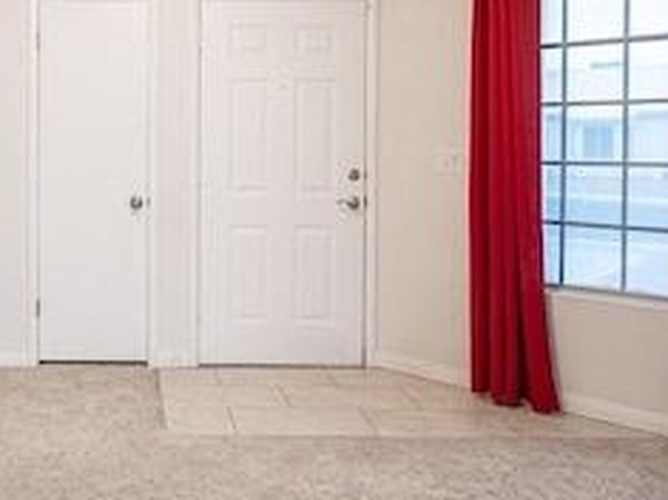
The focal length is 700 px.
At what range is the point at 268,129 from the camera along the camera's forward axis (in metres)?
4.06

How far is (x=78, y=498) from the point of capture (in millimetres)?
2508

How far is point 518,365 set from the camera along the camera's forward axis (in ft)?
13.0

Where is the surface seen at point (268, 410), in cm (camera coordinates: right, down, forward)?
(-36, 75, 357)

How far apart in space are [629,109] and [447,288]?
1.21 metres

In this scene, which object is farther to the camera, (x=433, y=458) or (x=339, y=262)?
(x=339, y=262)

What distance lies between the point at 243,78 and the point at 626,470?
2.45 metres

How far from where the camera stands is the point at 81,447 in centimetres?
290

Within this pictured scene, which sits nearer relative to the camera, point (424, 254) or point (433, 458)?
point (433, 458)

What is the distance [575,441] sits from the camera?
3.66 m

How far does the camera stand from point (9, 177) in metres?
3.64

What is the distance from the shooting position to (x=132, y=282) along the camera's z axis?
393 centimetres

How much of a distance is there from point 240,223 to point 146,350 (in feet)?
2.96

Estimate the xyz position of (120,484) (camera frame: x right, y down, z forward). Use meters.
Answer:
(-0.81, 0.87, 2.66)

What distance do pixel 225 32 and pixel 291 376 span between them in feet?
6.40

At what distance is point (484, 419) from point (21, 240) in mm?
2485

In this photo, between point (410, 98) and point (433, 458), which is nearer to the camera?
point (433, 458)

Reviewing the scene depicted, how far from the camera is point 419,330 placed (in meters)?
4.30

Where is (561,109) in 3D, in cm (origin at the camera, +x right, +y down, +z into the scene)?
(104, -73, 394)

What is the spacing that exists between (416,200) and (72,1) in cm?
222

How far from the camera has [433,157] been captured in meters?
4.14
